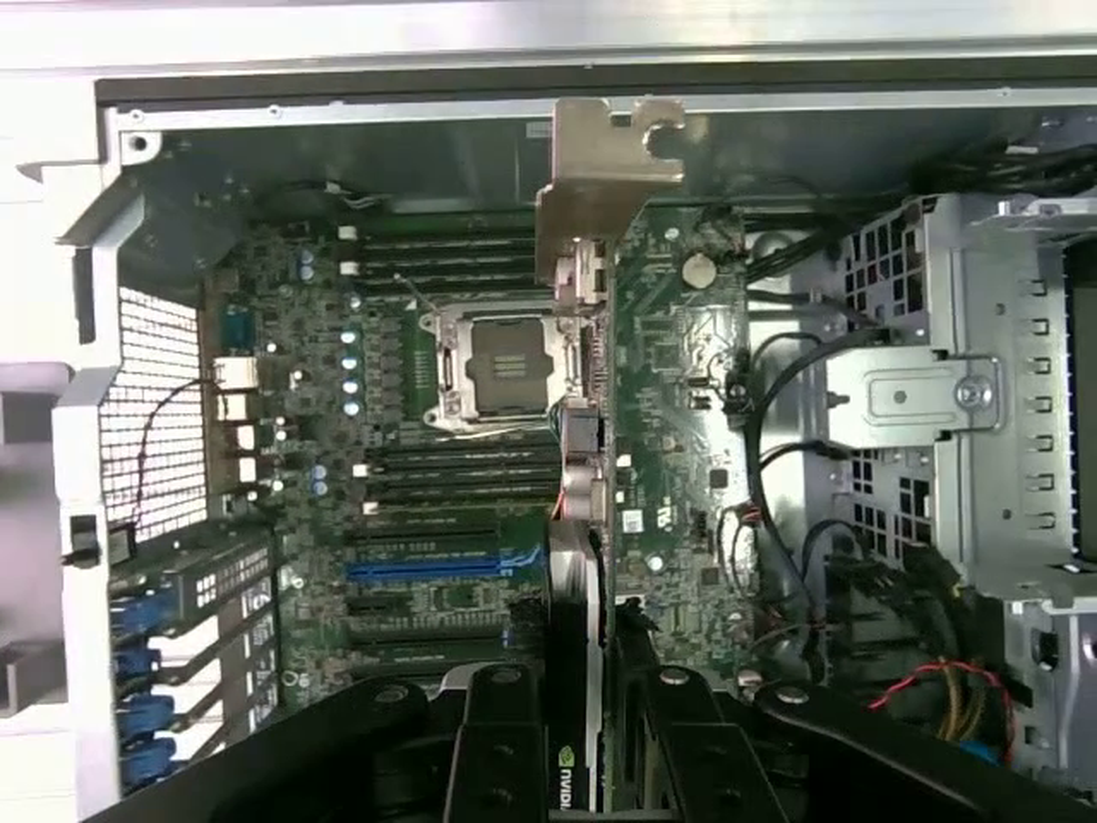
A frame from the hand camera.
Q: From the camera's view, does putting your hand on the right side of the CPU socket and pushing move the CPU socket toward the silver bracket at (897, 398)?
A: No
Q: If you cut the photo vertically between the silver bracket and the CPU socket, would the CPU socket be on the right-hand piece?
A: No
